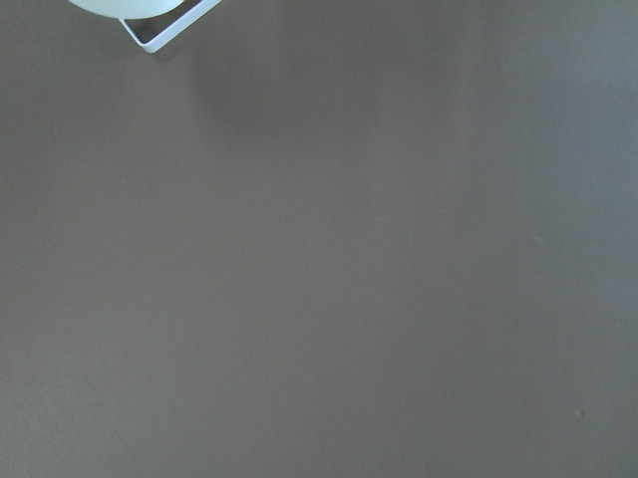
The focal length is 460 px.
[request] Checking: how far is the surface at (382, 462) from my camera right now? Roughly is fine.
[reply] 34 cm
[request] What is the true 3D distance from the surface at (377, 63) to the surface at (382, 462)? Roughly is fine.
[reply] 29 cm
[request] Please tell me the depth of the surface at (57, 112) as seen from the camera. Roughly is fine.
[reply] 31 cm
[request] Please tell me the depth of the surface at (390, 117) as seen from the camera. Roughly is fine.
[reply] 32 cm
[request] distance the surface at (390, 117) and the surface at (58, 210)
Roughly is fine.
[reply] 24 cm
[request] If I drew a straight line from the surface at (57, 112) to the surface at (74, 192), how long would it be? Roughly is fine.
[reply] 5 cm
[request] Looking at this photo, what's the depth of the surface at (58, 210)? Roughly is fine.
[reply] 31 cm
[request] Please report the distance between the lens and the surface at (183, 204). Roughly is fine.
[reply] 32 cm
